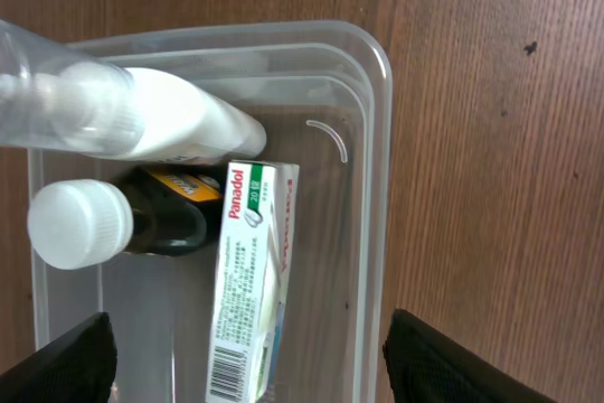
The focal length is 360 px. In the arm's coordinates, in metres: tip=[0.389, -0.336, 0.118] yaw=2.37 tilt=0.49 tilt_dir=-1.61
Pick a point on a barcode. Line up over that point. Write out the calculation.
Barcode: at (228, 359)
Spot straight below the gripper: (324, 242)
Gap right in the image ≈ -0.035 m
Gap up in the image ≈ -0.050 m
Image right, in the arm's axes = (cos(yaw), sin(yaw)) = (cos(2.37), sin(2.37)) = (-0.717, 0.697)
Image up, in the arm's axes = (-sin(yaw), cos(yaw)) = (-0.697, -0.717)
Move = gap right × image right + gap up × image up = -0.035 × (-0.717, 0.697) + (-0.050) × (-0.697, -0.717) = (0.060, 0.011) m
Target = tip + move = (0.389, -0.336) + (0.060, 0.011) = (0.449, -0.325) m
Distance to move = √(0.060² + 0.011²) = 0.061 m
Already lined up (within 0.02 m)? 0.061 ≥ 0.02, so no
